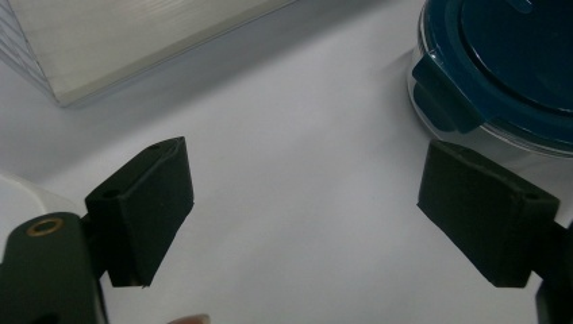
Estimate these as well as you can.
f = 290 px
Question: how far between the spot at (285,168) and the spot at (377,222)
A) 2.8 inches B) 1.9 inches
Answer: A

Question: How far is the spot at (296,288) located from the spot at (520,45)?
A) 25.3 inches B) 7.6 inches C) 13.8 inches
Answer: B

Question: Say the depth of the spot at (377,222).
A) 7.7 inches B) 3.5 inches C) 1.6 inches D) 0.7 inches
Answer: A

Question: Roughly how far is the spot at (447,80) from the spot at (433,61) in the actual scene?
Answer: 0.5 inches

Question: Which has the larger depth value, the spot at (269,95) or the spot at (520,45)?
A) the spot at (269,95) B) the spot at (520,45)
Answer: A

Question: Verify: the spot at (285,168) has smaller depth from the camera than the spot at (447,80).
A) Yes B) No
Answer: B

Question: how about the spot at (296,288), is it farther than 10 inches from the camera
A) Yes B) No
Answer: B

